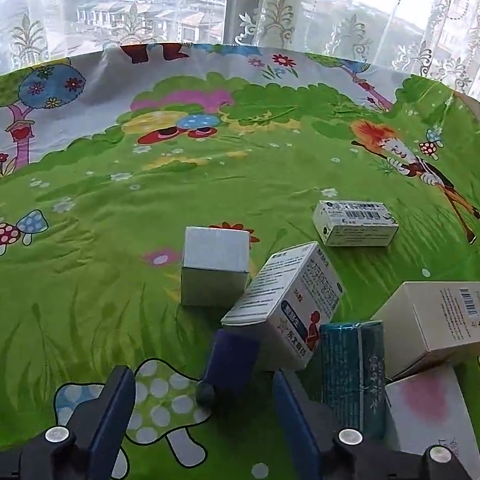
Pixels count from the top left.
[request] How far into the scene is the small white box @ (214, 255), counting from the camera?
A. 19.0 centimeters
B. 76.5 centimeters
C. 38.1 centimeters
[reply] A.
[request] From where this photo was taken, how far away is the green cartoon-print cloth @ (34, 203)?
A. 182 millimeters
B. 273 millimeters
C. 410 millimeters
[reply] B.
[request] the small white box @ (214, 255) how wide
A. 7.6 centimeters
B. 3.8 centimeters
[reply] B.
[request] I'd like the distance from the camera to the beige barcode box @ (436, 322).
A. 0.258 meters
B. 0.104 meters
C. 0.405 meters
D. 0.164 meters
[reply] D.
